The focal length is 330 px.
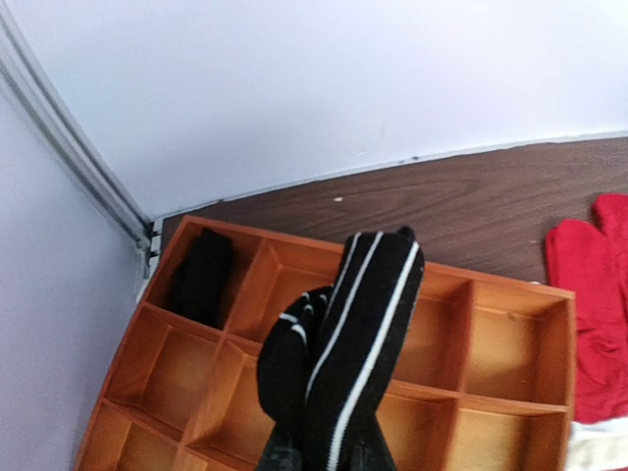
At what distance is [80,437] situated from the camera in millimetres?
198

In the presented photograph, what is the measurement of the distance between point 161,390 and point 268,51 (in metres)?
0.306

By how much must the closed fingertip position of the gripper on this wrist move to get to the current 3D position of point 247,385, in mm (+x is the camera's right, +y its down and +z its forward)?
(-60, 59, 148)

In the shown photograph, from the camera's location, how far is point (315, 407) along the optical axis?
0.230ft

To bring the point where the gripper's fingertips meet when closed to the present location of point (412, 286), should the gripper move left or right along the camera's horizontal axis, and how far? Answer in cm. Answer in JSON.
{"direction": "right", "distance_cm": 2.2}

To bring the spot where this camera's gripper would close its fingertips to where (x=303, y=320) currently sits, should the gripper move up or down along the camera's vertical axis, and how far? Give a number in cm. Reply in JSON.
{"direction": "up", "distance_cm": 3.1}

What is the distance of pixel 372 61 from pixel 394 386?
272mm

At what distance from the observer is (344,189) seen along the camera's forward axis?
346 millimetres

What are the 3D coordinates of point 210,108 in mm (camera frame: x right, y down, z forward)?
(-107, -130, 283)

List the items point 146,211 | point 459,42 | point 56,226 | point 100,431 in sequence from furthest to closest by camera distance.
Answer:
point 146,211
point 459,42
point 56,226
point 100,431

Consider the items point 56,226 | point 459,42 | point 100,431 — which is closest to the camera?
point 100,431

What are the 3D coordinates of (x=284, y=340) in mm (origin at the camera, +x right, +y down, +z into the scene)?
(-10, 26, 86)

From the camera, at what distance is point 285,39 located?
9.58 inches

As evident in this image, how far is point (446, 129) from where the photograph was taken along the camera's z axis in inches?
13.81

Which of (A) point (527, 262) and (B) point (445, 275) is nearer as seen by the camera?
(B) point (445, 275)

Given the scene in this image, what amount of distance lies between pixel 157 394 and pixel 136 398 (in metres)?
0.021

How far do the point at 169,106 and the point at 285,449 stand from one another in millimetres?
304

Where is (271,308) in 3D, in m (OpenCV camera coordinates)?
(-0.044, 0.054, 0.273)

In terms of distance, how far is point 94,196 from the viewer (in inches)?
11.81

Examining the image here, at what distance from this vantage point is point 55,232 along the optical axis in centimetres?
24.0

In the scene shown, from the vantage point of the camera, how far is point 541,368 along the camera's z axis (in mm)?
211

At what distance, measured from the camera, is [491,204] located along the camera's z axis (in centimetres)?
31.4

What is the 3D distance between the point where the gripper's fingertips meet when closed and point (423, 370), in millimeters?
164

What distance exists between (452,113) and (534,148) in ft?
0.428

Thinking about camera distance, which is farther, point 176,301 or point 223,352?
point 176,301

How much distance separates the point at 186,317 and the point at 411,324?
0.594ft

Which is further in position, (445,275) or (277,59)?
(277,59)
